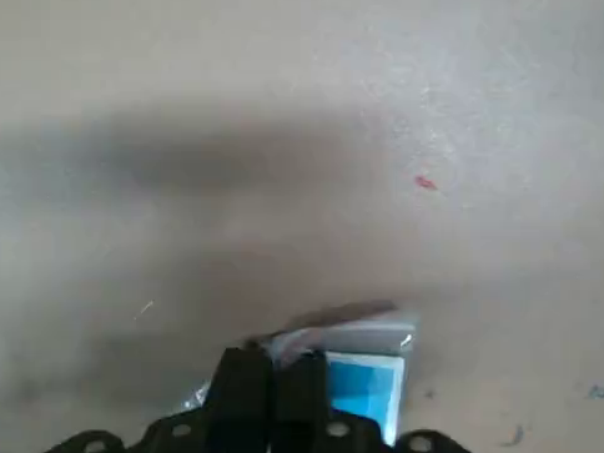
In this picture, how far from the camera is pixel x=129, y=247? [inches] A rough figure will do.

Around 7 inches

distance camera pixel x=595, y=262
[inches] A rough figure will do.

Around 7 inches

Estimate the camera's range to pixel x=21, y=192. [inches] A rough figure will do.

Around 6 inches

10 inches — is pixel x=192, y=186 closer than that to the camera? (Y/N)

Y

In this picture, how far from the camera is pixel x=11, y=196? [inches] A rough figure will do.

Around 6 inches

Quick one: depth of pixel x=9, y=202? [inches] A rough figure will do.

Around 6 inches

